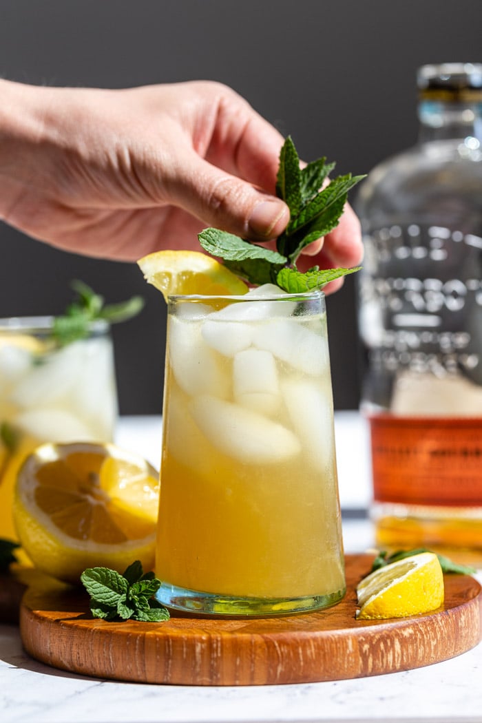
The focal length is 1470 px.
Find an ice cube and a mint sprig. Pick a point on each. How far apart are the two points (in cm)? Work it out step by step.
Ice cube: at (243, 432), depth ≈ 54.0 cm
Mint sprig: at (297, 230), depth ≈ 57.8 cm
Offset in the image plane ≈ 8.0 cm
Depth offset = 57.8 - 54.0 = 3.8 cm
Distance = sqrt(offset in the image plane^2 + depth offset^2) = sqrt(8.0^2 + 3.8^2) = 8.9 cm
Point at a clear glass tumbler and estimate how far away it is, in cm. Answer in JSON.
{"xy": [248, 458], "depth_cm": 54.0}
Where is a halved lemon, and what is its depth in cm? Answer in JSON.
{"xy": [86, 509], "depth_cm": 59.5}
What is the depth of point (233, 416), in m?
0.542
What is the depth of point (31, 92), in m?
0.694
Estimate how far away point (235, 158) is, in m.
0.733
